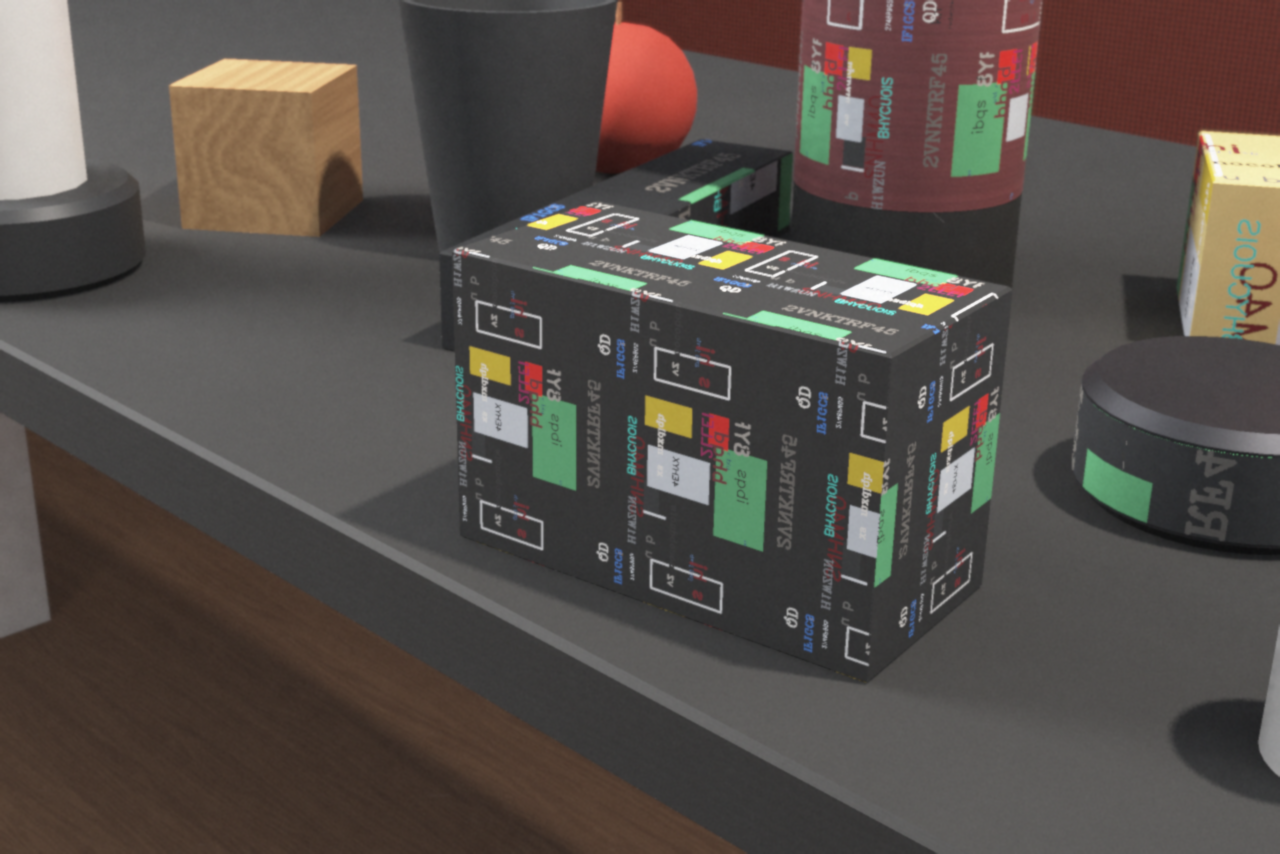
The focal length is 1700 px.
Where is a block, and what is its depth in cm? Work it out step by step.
Position in the image: (267, 146)
Endpoints: (175, 152), (359, 143)
Apparent size = √((359 − 175)² + (152 − 143)²) = 184 px
True size ≈ 8.1 cm
Distance = focal length × true size ÷ apparent size = 1700 × 8.1 ÷ 184 = 74.8 cm
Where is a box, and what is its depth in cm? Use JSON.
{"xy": [731, 425], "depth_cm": 39.0}
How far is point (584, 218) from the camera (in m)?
0.453
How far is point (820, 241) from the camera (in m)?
0.642
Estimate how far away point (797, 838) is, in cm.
36.3
